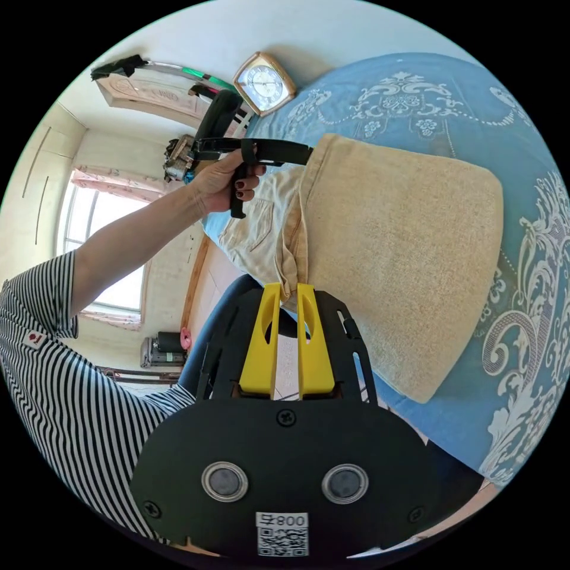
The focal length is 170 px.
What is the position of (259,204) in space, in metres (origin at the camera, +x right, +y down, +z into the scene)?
(-0.061, -0.210, 0.373)

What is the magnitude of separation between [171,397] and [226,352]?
33.5cm

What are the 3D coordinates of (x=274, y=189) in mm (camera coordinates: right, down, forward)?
(-23, -222, 327)

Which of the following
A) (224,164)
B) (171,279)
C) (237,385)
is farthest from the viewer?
(171,279)

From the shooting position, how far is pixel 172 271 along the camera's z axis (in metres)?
2.62

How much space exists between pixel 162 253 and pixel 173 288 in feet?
2.34

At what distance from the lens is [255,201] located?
1.281 ft

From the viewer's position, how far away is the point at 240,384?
0.198 feet

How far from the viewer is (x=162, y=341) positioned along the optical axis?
2727 mm

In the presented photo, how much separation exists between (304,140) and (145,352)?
3.87 m

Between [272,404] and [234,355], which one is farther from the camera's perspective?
[234,355]

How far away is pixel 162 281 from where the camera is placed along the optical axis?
2.58 m

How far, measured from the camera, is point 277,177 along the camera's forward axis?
32.4 centimetres

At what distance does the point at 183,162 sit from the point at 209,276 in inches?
66.40

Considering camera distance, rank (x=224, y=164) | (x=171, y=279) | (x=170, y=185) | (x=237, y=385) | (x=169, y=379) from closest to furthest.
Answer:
(x=237, y=385) < (x=224, y=164) < (x=169, y=379) < (x=170, y=185) < (x=171, y=279)

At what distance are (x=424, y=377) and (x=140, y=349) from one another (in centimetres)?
427.5

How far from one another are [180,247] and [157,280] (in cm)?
75.3

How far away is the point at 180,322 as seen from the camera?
311.2 cm

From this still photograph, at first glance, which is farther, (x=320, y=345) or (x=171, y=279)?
(x=171, y=279)

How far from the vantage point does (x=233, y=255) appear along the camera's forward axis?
0.40 m

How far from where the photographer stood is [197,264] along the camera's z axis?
9.285 feet

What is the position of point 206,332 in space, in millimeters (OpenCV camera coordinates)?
(-170, 90, 338)

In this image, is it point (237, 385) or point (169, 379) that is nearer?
point (237, 385)
